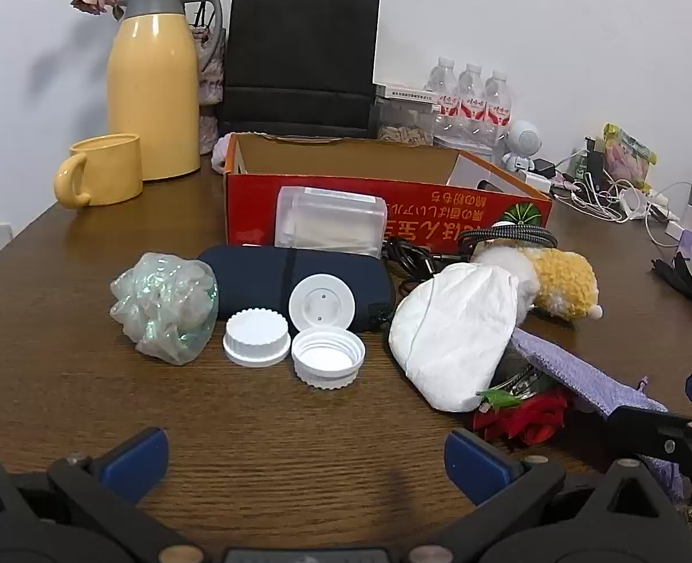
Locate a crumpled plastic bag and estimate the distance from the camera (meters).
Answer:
(164, 308), 0.212 meters

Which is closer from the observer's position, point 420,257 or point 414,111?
point 420,257

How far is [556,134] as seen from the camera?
2.875ft

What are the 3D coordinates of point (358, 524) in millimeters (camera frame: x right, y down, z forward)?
(7, 101, 157)

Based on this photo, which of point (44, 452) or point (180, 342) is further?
point (180, 342)

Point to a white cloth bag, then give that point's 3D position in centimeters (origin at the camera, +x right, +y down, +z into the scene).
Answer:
(456, 343), at (6.4, 3.5, 24.0)

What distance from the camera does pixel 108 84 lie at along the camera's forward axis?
48.3 centimetres

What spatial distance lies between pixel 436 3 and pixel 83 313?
833 mm

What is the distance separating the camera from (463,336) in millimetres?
243

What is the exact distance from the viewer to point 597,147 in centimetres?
87.3

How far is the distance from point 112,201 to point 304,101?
14.65 inches

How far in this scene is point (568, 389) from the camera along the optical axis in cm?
19.6

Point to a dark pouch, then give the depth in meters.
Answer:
[267,277], 0.274 meters

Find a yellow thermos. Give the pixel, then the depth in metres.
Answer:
[153, 85], 0.487 metres

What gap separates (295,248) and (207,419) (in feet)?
0.48

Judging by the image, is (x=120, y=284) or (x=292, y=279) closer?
(x=120, y=284)

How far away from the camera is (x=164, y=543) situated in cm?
5.5

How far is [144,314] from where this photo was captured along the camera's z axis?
21.2 centimetres

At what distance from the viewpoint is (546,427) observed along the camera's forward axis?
0.20 meters

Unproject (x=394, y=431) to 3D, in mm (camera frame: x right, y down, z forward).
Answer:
(25, 76, 207)

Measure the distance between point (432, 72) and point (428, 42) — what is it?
0.07 metres

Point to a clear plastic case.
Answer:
(330, 219)
